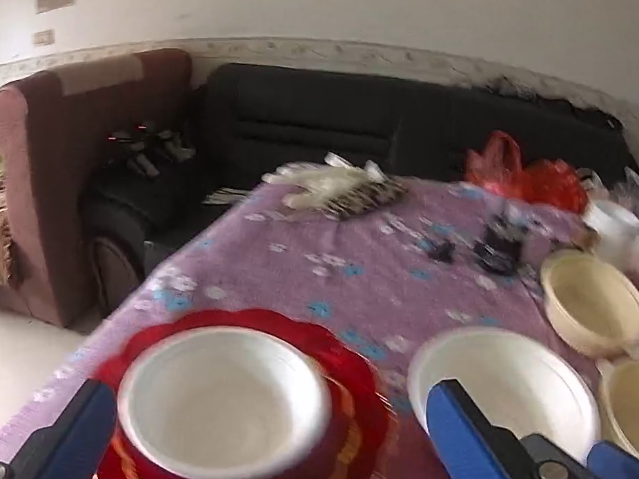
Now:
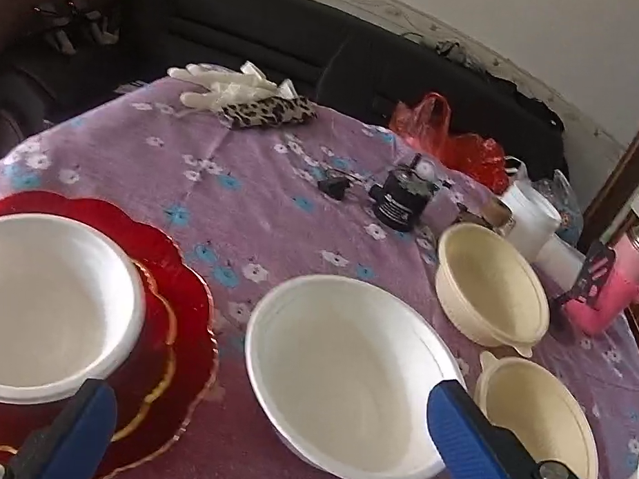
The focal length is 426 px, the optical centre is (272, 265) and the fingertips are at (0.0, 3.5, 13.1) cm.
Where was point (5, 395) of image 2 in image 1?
[220, 478]
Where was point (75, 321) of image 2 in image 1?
[260, 412]
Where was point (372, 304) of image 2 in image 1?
[502, 346]
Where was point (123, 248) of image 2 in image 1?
[293, 344]
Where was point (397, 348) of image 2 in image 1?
[529, 378]
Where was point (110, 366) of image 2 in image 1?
[311, 442]
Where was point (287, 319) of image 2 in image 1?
[438, 375]
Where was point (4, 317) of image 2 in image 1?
[197, 418]
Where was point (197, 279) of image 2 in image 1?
[360, 358]
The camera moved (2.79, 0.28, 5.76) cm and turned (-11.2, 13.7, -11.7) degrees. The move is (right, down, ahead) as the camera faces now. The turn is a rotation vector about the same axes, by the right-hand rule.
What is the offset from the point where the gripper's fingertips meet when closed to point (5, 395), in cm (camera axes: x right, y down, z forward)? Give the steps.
Same point in image 1: (220, 478)
Lens distortion: too large to triangulate
Estimated depth ≈ 15.8 cm
Right of the camera ≈ -12.1 cm
Down from the camera ≈ 5.9 cm
From the fingertips = (right, down, depth) - fingertips = (-12.1, 5.9, 15.8) - (0.0, 3.5, 13.1) = (-12.1, 2.4, 2.7) cm
If I closed now, would that point be between the fingertips? no
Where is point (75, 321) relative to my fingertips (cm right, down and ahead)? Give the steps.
Same point in image 1: (260, 412)
Lens distortion: too large to triangulate
Estimated depth ≈ 24.7 cm
Right of the camera ≈ -12.5 cm
Down from the camera ≈ 3.6 cm
From the fingertips = (right, down, depth) - fingertips = (-12.5, 3.6, 24.7) - (0.0, 3.5, 13.1) = (-12.5, 0.1, 11.6) cm
If I closed now, would that point be between the fingertips? no
